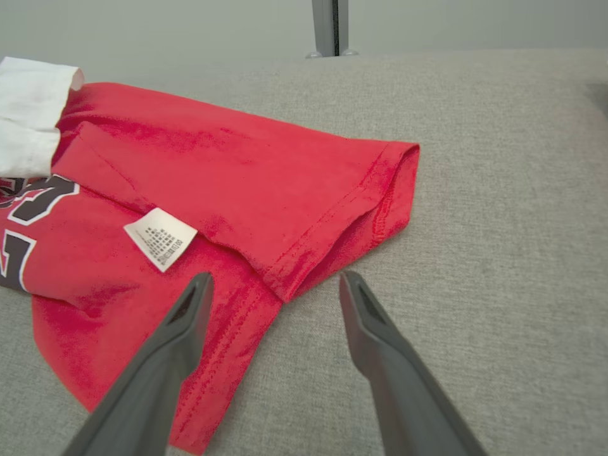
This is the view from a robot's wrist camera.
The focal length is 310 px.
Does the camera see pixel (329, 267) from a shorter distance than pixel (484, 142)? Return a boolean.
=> true
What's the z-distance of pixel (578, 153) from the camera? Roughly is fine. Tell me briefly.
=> 192 millimeters from the camera.
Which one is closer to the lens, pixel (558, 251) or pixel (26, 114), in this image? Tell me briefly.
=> The closer one is pixel (558, 251).
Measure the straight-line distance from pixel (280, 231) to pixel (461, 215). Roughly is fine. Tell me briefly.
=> It's about 94 millimeters.
